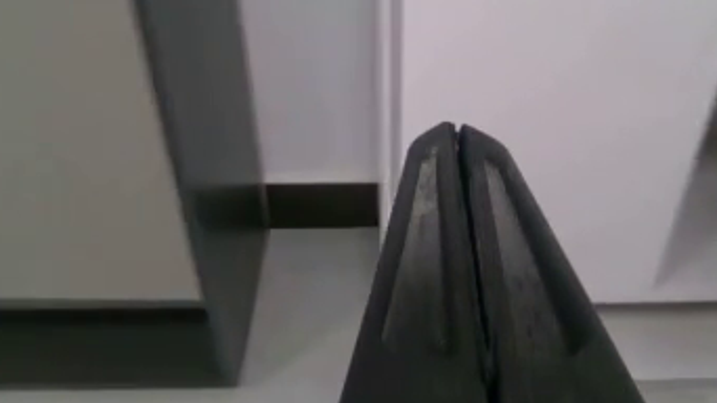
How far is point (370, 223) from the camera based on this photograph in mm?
894

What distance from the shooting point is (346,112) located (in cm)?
79.5

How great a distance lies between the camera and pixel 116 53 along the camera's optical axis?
46.6cm

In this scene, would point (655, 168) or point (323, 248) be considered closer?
point (655, 168)

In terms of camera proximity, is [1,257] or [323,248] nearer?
[1,257]

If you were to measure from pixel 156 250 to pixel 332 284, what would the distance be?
0.929ft

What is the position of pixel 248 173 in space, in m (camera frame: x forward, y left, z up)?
(0.762, 0.119, 0.031)

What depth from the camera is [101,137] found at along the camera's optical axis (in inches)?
20.04

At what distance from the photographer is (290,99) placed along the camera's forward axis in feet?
2.58

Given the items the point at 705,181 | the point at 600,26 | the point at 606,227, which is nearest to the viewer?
the point at 600,26

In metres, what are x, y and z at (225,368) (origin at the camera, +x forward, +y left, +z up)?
(0.682, 0.127, -0.160)

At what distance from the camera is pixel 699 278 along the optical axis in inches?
24.50

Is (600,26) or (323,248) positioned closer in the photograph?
(600,26)

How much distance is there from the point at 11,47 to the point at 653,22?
0.43 meters

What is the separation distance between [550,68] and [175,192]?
295 millimetres

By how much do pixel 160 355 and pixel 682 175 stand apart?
509 millimetres

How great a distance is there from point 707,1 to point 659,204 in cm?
17.5

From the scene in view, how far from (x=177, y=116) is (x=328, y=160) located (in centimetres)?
34.4

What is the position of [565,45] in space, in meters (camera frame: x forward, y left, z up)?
(0.460, -0.141, 0.107)

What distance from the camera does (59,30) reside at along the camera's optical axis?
456 millimetres

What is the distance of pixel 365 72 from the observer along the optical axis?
765 millimetres

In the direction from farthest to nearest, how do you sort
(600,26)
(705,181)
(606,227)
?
(705,181) > (606,227) > (600,26)

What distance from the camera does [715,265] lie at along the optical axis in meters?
0.63
